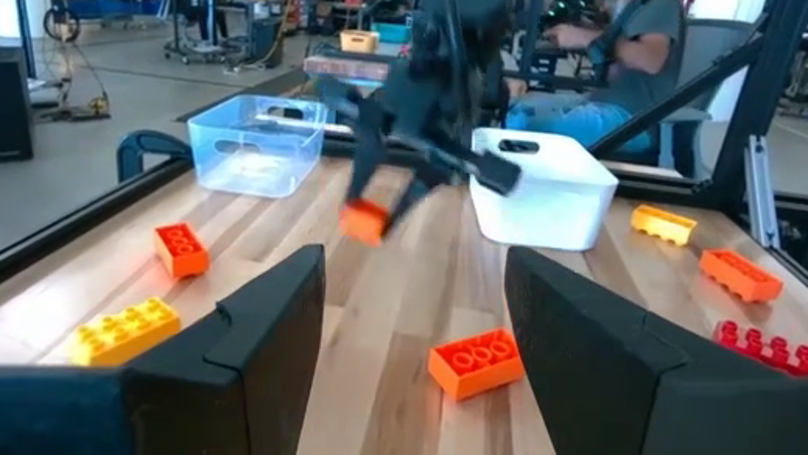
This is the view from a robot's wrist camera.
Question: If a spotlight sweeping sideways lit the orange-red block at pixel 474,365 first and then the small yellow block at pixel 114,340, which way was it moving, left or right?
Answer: left

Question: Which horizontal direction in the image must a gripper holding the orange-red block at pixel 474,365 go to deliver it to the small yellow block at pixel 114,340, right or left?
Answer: left

